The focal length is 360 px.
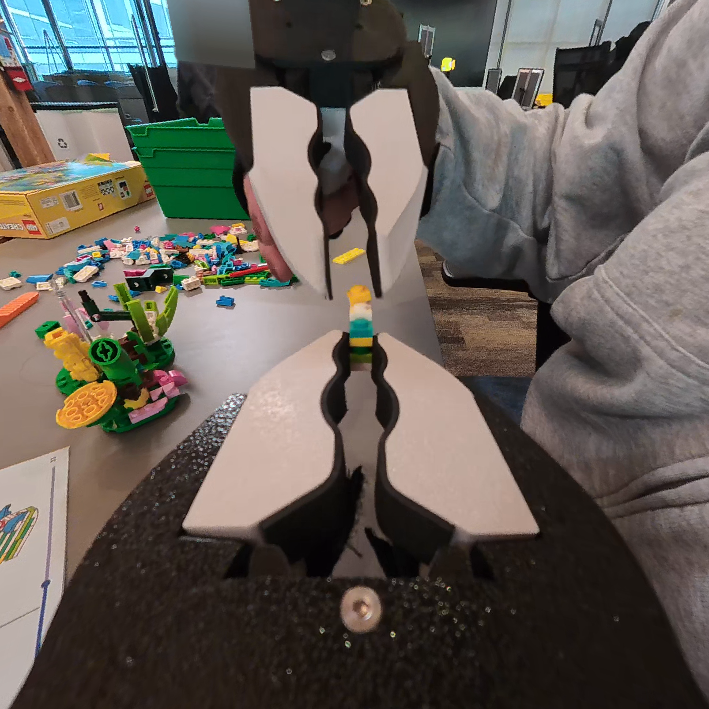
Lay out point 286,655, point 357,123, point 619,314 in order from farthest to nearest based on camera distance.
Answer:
1. point 619,314
2. point 357,123
3. point 286,655

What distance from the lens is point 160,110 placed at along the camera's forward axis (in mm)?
1610

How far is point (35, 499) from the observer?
0.185 metres

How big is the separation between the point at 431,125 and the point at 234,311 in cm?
25.3

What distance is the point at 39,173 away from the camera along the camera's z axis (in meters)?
0.601

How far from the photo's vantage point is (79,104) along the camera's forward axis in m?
3.557

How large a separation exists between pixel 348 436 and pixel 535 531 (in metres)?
0.162

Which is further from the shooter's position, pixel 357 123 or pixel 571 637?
pixel 357 123

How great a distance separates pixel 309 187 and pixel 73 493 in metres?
0.198

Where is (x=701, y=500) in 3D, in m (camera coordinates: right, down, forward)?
(0.138, 0.059, 0.139)

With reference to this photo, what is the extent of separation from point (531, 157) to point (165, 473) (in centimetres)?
29.3

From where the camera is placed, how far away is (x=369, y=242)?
0.447 ft

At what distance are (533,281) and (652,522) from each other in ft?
0.672

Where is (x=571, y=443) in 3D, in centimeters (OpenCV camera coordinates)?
(14.6, 6.0, 23.7)

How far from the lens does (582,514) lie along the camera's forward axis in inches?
2.57

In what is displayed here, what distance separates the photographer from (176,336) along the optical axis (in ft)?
1.026

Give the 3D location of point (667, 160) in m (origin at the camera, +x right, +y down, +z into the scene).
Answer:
(0.181, -0.112, 0.207)

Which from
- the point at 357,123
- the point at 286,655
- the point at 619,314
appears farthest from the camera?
the point at 619,314

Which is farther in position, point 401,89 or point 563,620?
point 401,89

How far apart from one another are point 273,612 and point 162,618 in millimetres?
15

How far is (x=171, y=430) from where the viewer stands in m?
0.223

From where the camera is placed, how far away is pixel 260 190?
0.439ft

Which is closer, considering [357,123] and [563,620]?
[563,620]
